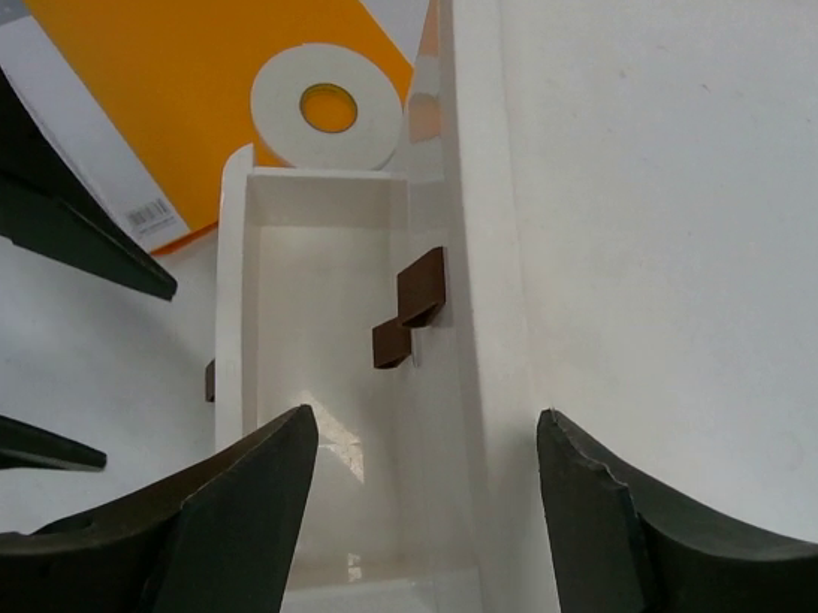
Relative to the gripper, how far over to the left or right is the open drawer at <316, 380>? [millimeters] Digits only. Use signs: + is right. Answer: -85
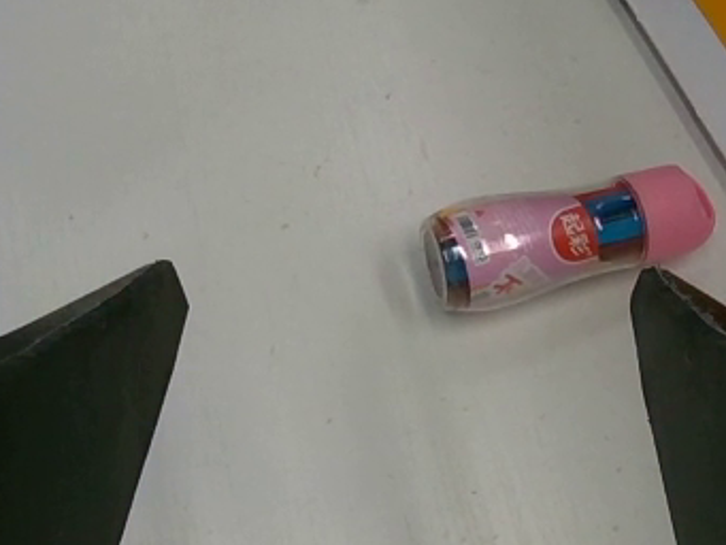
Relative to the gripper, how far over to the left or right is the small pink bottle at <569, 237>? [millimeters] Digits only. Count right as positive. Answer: 60
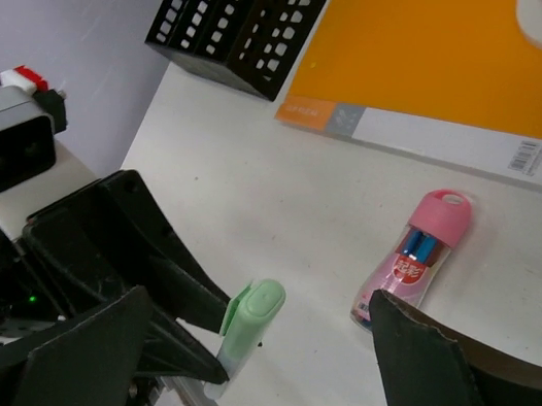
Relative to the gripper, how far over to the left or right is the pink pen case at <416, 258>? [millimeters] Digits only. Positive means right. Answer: 118
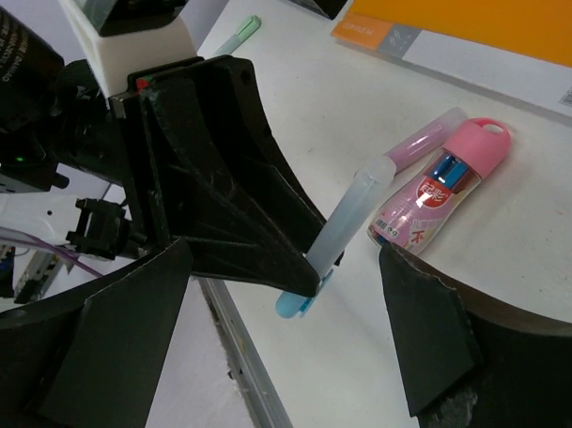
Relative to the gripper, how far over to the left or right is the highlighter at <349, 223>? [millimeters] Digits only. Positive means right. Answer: 30
